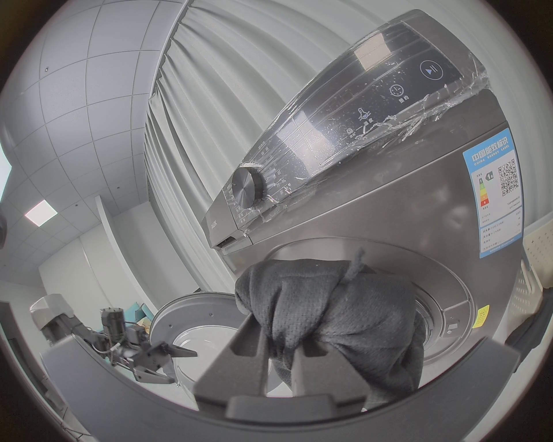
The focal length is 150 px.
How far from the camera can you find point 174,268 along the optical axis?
3.039m

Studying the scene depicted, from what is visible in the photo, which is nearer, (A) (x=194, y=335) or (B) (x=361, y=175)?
(B) (x=361, y=175)

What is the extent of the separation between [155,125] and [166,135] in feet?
0.975

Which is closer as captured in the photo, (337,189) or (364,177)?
(364,177)

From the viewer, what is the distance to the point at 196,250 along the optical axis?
5.353ft

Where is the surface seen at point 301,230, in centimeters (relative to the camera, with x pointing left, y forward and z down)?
(-3.3, 19.7, 1.4)

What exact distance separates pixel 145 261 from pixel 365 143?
164.68 inches

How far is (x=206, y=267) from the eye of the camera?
1692 mm

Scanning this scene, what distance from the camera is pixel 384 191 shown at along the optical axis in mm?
117

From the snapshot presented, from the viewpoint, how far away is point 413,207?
0.106 m

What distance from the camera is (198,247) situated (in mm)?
1543

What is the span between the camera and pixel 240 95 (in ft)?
2.278

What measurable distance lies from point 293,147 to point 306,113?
38 millimetres

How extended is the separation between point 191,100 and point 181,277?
3.554 meters

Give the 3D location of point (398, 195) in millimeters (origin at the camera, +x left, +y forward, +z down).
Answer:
(-110, 111, -22)

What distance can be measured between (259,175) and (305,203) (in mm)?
72

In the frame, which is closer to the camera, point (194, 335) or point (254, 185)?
point (254, 185)

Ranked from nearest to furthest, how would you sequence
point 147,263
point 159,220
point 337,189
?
point 337,189
point 147,263
point 159,220

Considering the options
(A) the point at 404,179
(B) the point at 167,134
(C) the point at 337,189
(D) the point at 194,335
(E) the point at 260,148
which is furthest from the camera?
(B) the point at 167,134

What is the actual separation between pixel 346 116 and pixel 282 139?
73mm

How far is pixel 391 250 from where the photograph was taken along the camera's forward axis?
0.457ft

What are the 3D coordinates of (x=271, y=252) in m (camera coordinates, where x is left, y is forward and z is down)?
(0.009, 0.266, 0.059)

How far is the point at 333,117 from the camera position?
113 millimetres
